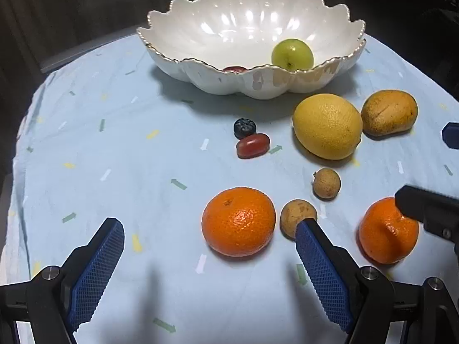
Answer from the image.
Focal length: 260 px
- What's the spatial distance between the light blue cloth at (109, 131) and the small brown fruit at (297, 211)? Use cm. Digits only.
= 20.1
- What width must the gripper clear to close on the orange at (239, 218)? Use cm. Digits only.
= 4.4
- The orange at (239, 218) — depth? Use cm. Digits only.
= 14.3
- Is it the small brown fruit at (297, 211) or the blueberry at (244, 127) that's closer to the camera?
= small brown fruit
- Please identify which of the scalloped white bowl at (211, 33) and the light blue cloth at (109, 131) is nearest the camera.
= light blue cloth
